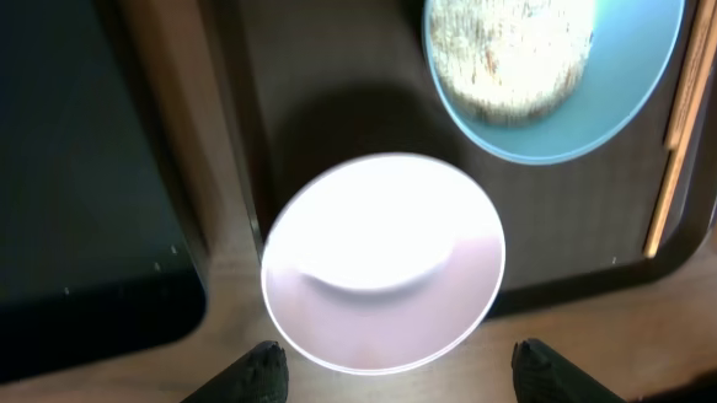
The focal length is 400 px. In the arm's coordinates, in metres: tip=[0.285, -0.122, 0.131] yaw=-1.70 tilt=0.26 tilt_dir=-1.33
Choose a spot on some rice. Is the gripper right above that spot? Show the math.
Rice: pixel (509, 41)
Going straight down, the gripper lands at: (336, 195)
Gap right in the picture: about 0.086 m
Gap up in the picture: about 0.079 m
Picture right, in the arm's axes = (cos(yaw), sin(yaw)) = (cos(-1.70), sin(-1.70)) = (-0.129, -0.992)
Picture up, in the arm's axes = (-sin(yaw), cos(yaw)) = (0.992, -0.129)
Move = gap right * picture right + gap up * picture up = 0.086 * (-0.129, -0.992) + 0.079 * (0.992, -0.129) = (0.067, -0.096) m
New position = tip + move = (0.285, -0.122) + (0.067, -0.096) = (0.352, -0.218) m
Distance to move = sqrt(0.067^2 + (-0.096)^2) = 0.117 m
Lined up (within 0.02 m)? 0.117 >= 0.02, so no
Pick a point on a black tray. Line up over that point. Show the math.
Black tray: pixel (328, 95)
Going straight down, the gripper lands at: (336, 195)
Gap right in the picture: about -0.002 m
Gap up in the picture: about 0.052 m
Picture right, in the arm's axes = (cos(yaw), sin(yaw)) = (cos(-1.70), sin(-1.70)) = (-0.129, -0.992)
Picture up, in the arm's axes = (-sin(yaw), cos(yaw)) = (0.992, -0.129)
Move = gap right * picture right + gap up * picture up = -0.002 * (-0.129, -0.992) + 0.052 * (0.992, -0.129) = (0.052, -0.005) m
New position = tip + move = (0.285, -0.122) + (0.052, -0.005) = (0.337, -0.127) m
Distance to move = sqrt(0.052^2 + (-0.005)^2) = 0.052 m
Lined up already (within 0.02 m)? 0.052 >= 0.02, so no
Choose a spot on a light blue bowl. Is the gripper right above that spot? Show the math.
Light blue bowl: pixel (637, 21)
Going straight down, the gripper lands at: (336, 195)
Gap right in the picture: about 0.146 m
Gap up in the picture: about 0.089 m
Picture right, in the arm's axes = (cos(yaw), sin(yaw)) = (cos(-1.70), sin(-1.70)) = (-0.129, -0.992)
Picture up, in the arm's axes = (-sin(yaw), cos(yaw)) = (0.992, -0.129)
Move = gap right * picture right + gap up * picture up = 0.146 * (-0.129, -0.992) + 0.089 * (0.992, -0.129) = (0.069, -0.156) m
New position = tip + move = (0.285, -0.122) + (0.069, -0.156) = (0.354, -0.278) m
Distance to move = sqrt(0.069^2 + (-0.156)^2) = 0.171 m
Lined up (within 0.02 m)? 0.171 >= 0.02, so no
